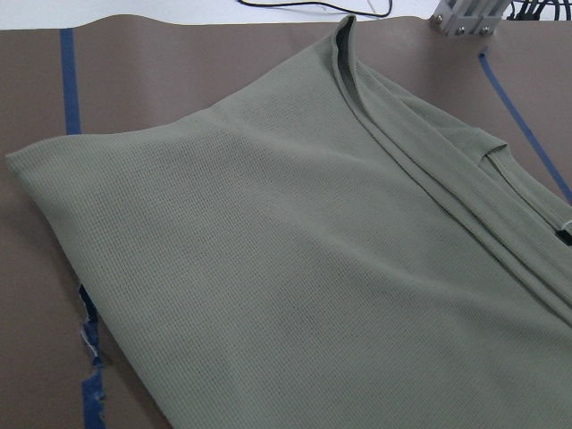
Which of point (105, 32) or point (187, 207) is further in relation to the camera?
point (105, 32)

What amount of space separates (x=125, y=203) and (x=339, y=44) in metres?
0.249

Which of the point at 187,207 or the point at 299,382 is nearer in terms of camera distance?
the point at 299,382

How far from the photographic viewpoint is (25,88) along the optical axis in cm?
31.3

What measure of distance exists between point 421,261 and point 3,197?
0.290 m

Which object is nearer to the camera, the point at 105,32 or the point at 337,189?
the point at 337,189

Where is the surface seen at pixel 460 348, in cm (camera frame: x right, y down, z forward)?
(11.6, 8.7, 27.7)

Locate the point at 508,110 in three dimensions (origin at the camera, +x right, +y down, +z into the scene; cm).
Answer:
(22.1, -10.6, 41.2)

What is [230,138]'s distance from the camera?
326 mm

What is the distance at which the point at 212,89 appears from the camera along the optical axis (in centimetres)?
34.8

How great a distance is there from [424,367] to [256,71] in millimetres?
274

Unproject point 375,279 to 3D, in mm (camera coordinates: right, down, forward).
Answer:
(63, 44, 291)

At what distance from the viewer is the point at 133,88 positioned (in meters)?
0.332

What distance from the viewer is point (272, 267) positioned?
28.0cm

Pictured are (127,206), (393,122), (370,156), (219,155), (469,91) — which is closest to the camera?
(127,206)

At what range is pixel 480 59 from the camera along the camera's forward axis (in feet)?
1.454

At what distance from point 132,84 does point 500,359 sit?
1.115 feet

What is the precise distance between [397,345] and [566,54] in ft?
1.404

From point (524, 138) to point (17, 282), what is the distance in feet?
1.410

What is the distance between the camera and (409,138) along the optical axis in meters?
0.364

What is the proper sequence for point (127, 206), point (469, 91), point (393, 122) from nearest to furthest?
point (127, 206), point (393, 122), point (469, 91)

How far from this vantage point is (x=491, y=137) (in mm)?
383

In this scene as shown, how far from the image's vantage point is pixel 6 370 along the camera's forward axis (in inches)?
8.78
